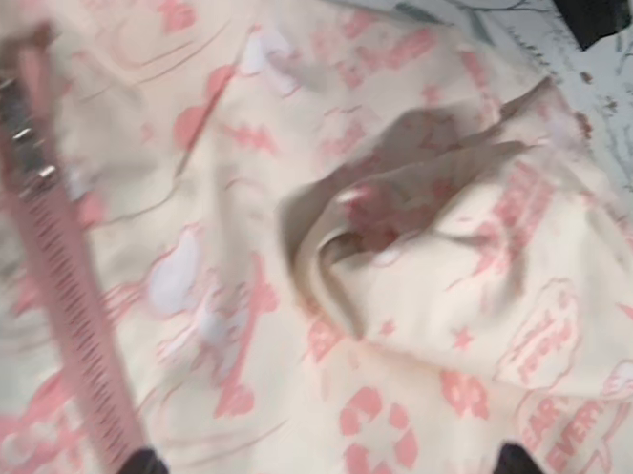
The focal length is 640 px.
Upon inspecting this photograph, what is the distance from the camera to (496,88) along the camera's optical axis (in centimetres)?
31.0

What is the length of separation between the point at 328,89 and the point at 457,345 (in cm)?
10.2

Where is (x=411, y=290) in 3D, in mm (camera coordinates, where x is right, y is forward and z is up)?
(31, 216, -15)

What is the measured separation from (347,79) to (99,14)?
0.339 ft

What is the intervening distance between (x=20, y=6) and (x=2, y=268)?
0.07 metres

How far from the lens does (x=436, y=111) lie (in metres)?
0.29

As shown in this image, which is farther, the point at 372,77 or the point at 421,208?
the point at 372,77

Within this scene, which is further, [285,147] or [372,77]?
[372,77]

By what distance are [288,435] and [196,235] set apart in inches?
2.55

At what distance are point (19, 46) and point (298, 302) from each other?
11.7 cm

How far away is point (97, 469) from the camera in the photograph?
18.4cm

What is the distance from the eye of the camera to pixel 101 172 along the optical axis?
7.50 inches

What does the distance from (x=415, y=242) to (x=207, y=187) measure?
71 millimetres

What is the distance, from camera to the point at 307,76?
0.25 metres

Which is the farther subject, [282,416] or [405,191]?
[405,191]

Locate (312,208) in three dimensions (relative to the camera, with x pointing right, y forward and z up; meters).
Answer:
(-0.001, 0.236, 0.011)

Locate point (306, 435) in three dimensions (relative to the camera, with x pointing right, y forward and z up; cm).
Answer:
(-0.3, 21.9, -5.7)

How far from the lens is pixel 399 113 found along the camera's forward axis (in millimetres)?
276

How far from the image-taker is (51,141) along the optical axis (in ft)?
0.61

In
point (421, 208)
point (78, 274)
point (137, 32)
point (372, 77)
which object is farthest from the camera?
point (372, 77)

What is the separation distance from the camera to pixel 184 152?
8.58 inches

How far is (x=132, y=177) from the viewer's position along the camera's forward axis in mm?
194

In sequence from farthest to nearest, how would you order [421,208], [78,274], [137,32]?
[421,208] → [137,32] → [78,274]
